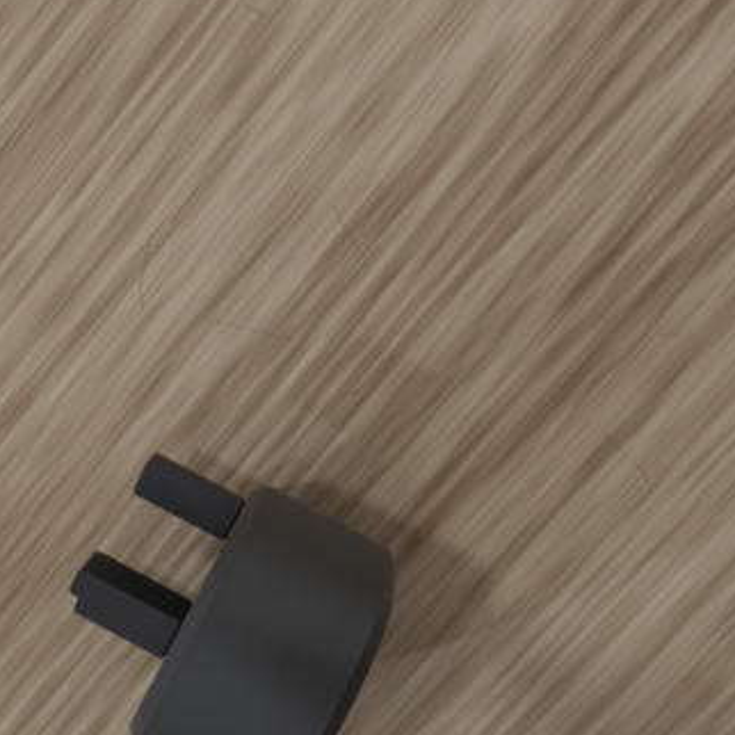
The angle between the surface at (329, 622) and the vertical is 45 degrees.
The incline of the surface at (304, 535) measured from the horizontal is 87 degrees.
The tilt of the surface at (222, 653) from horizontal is 9 degrees.
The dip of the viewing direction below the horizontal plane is 78 degrees.
